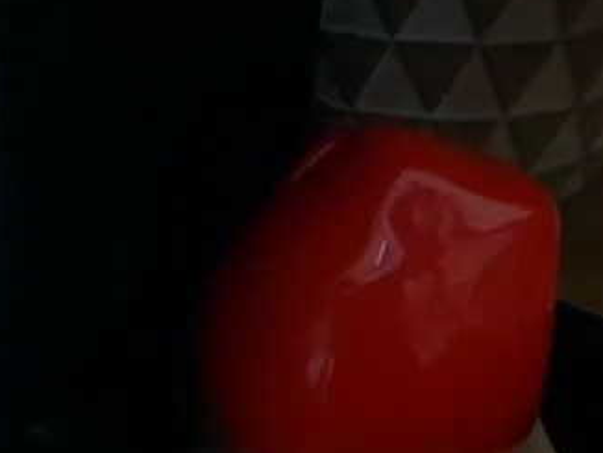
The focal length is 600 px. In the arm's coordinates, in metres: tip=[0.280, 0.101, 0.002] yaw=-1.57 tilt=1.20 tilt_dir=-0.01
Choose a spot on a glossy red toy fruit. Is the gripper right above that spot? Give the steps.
Glossy red toy fruit: pixel (383, 320)
Where the gripper would land: (364, 328)
Offset right in the picture ≈ -0.002 m
Offset up in the picture ≈ -0.023 m
Picture right, in the arm's axes = (cos(yaw), sin(yaw)) = (cos(-1.57), sin(-1.57)) = (0.001, -1.000)
Picture up, in the arm's axes = (-sin(yaw), cos(yaw)) = (1.000, 0.001)
Move = offset right × picture right + offset up × picture up = -0.002 × (0.001, -1.000) + (-0.023) × (1.000, 0.001) = (-0.023, 0.002) m
Goal = tip + move = (0.280, 0.101) + (-0.023, 0.002) = (0.257, 0.103) m
Distance to move = √((-0.023)² + 0.002²) = 0.023 m
Lined up (within 0.02 m)? 0.023 ≥ 0.02, so no
